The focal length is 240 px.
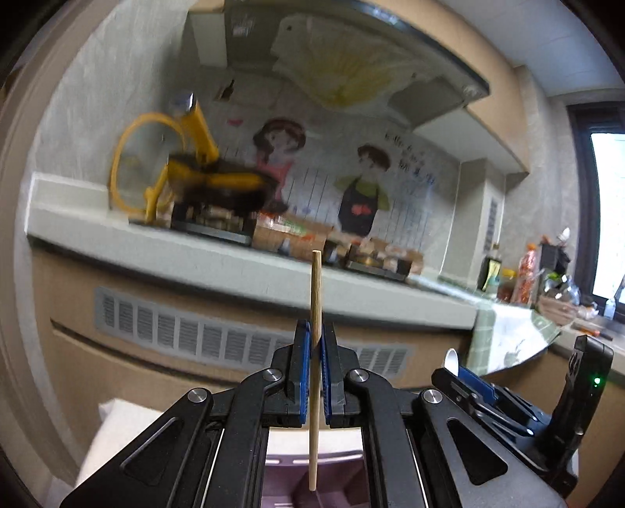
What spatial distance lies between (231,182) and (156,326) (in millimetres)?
308

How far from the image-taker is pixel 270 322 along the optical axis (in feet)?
1.142

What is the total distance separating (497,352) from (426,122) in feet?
3.051

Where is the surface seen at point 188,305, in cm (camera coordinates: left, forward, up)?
(18.0, 31.2, -6.1)

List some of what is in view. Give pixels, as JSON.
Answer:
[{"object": "single wooden chopstick", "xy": [315, 312]}, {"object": "purple tray", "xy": [341, 477]}]

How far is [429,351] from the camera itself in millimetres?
445

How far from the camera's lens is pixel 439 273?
1.115 metres

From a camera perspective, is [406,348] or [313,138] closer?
[406,348]

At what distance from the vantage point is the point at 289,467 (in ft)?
0.712

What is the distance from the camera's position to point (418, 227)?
3.427 feet

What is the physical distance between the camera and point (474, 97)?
21.29 inches

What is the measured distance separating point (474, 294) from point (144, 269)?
1.123 metres

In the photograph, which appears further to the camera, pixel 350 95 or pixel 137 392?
pixel 350 95

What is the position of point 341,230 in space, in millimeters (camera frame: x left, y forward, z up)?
(-112, 954, 133)

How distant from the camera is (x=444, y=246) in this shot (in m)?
1.103

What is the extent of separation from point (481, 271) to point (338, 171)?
80.0 cm

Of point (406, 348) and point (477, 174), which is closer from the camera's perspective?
point (406, 348)

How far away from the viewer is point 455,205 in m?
1.080
